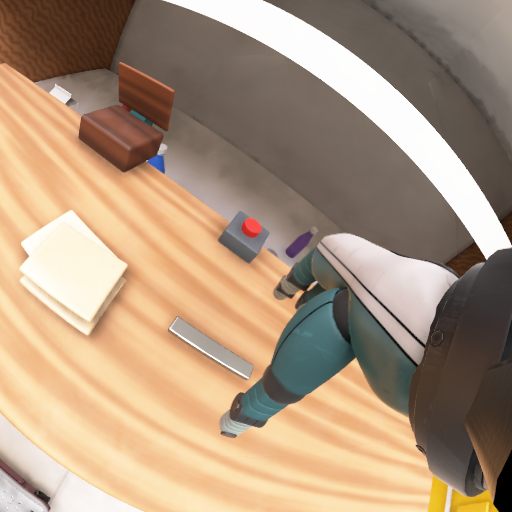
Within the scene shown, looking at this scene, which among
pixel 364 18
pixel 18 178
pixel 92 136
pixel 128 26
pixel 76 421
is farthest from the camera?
pixel 128 26

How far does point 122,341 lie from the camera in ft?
0.75

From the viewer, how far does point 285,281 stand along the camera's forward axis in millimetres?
189

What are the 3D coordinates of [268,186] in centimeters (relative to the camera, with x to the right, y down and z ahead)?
(6.2, -34.3, 122.9)

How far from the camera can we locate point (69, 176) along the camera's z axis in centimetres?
29.3

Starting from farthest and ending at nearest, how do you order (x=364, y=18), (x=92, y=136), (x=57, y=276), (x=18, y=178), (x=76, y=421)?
(x=364, y=18) → (x=92, y=136) → (x=18, y=178) → (x=57, y=276) → (x=76, y=421)

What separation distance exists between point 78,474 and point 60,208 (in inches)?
12.06

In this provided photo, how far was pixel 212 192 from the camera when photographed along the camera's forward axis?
3.201 ft

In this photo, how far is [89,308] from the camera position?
206 mm

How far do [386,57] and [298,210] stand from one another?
35.17 inches

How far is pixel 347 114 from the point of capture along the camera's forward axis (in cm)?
104.9

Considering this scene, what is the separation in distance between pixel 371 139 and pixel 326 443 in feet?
4.11

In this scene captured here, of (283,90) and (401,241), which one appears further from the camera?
(401,241)

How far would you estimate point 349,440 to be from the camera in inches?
11.32

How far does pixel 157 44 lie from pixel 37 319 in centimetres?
160.1

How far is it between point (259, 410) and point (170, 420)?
0.16 meters

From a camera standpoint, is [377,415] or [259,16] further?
[377,415]

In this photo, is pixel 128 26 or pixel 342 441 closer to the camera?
pixel 342 441

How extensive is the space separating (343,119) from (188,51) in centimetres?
91.9

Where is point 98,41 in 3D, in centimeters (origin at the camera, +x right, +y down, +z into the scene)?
(-94.3, -128.4, 93.0)

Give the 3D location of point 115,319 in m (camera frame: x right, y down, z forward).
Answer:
(-0.149, 0.067, 0.237)

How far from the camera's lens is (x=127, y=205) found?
0.33m

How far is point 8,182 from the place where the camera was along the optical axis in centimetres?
22.7
